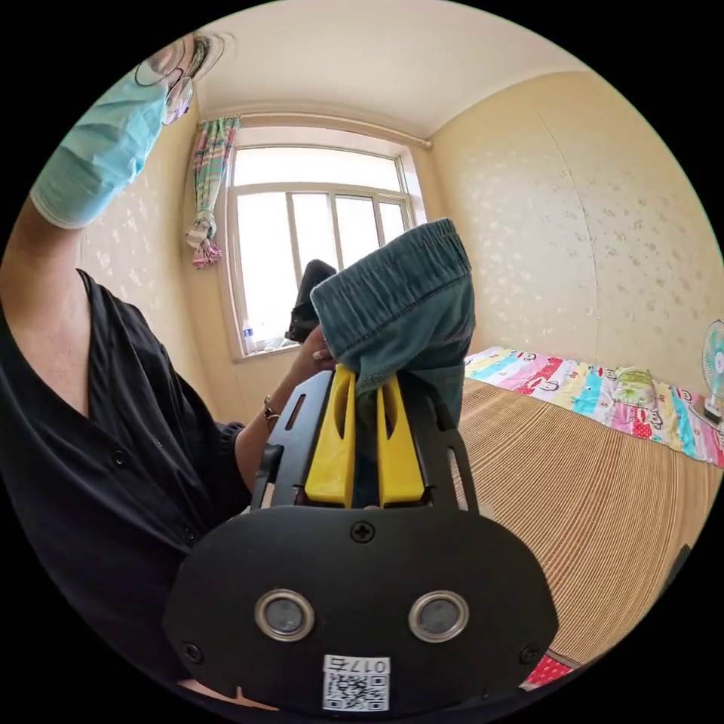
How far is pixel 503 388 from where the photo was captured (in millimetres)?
1088

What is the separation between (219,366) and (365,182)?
2315 mm

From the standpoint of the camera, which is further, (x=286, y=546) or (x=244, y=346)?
(x=244, y=346)

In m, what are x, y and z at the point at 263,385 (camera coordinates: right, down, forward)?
(-0.785, 0.111, 1.600)

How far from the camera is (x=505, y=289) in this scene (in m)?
1.633

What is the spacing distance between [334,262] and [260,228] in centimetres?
73.4

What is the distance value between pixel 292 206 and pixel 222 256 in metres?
0.808

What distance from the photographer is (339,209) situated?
1710 millimetres

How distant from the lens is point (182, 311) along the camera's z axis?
1.098 meters

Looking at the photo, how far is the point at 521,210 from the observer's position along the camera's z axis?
1.192 m

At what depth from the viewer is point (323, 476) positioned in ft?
0.209

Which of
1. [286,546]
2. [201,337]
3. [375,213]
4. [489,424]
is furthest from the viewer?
[375,213]

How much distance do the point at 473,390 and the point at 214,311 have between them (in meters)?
1.849

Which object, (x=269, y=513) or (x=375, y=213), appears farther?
(x=375, y=213)

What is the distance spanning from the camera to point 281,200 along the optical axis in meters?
1.457

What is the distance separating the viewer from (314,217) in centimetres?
162.5

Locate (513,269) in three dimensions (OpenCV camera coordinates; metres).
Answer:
(1.404, -0.926, 1.494)

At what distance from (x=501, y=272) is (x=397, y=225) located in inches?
47.93

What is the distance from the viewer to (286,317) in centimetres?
167.2

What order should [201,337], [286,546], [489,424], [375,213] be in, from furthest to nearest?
[375,213]
[201,337]
[489,424]
[286,546]

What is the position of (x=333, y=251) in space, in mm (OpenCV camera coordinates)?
(-248, -1109, 1767)

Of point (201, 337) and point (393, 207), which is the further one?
point (393, 207)

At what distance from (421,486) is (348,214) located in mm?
2329
